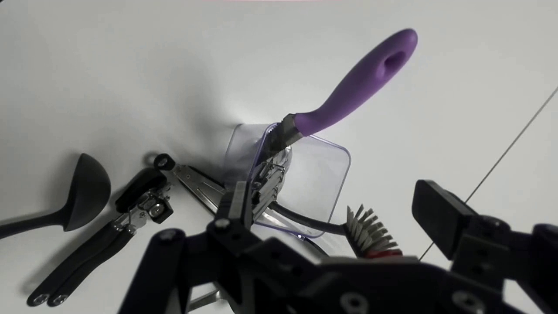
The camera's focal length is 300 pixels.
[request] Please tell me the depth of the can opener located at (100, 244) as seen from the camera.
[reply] 0.372 metres
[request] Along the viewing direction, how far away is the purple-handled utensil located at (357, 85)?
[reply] 0.217 metres
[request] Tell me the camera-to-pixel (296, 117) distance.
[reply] 0.275 metres
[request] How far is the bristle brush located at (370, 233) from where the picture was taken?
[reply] 0.266 metres
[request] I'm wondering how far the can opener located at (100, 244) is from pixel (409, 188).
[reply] 0.514 metres
